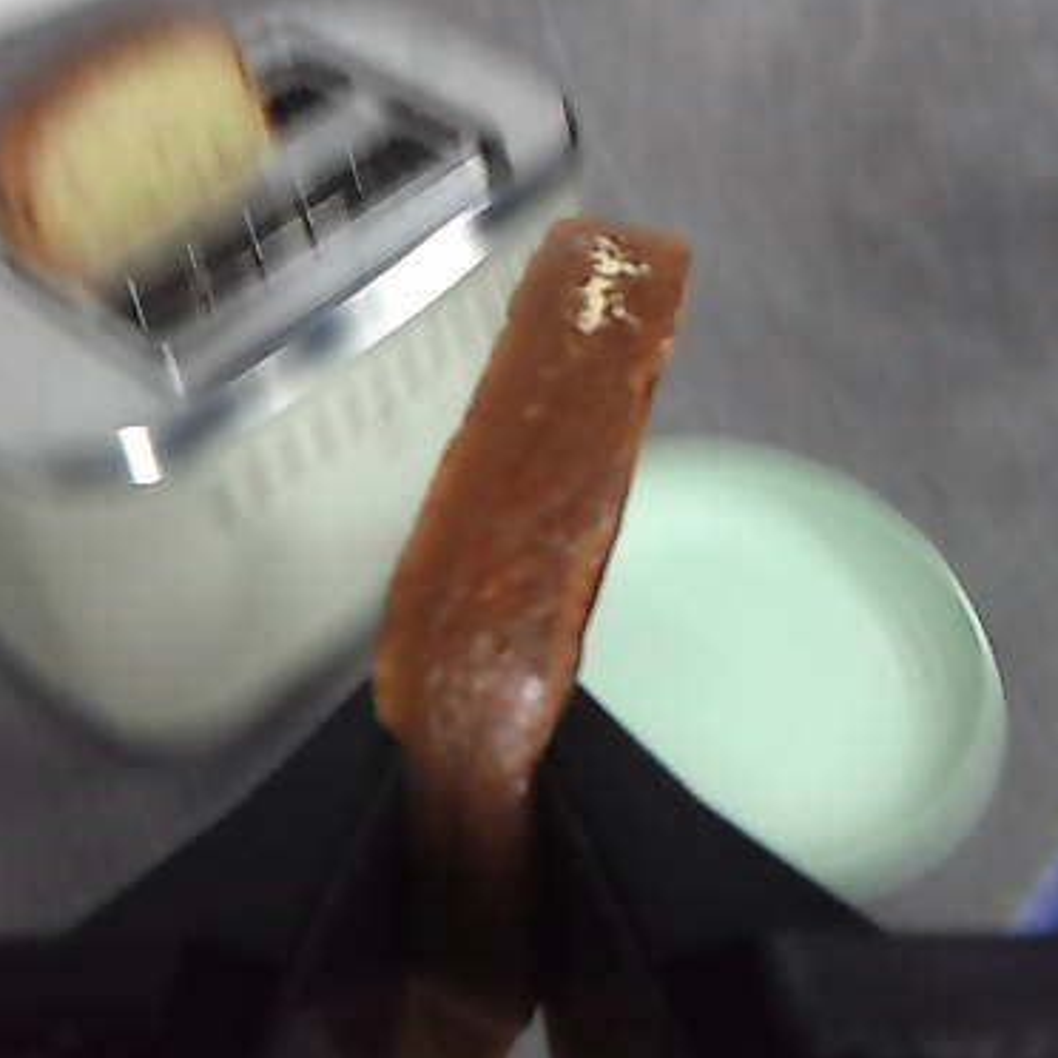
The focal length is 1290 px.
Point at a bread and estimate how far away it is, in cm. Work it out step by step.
Position in the image: (519, 544)
Endpoints: (376, 638), (574, 680)
Apparent span = sqrt((574 - 376)^2 + (680 - 638)^2) = 202 px
True span ≈ 1.7 cm
Depth = focal length * true span / apparent span = 1290 * 1.7 / 202 = 10.9 cm
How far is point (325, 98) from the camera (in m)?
0.47
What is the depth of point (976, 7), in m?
0.86
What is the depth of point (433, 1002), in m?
0.11
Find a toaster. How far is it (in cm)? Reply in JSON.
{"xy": [194, 459], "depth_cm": 36.4}
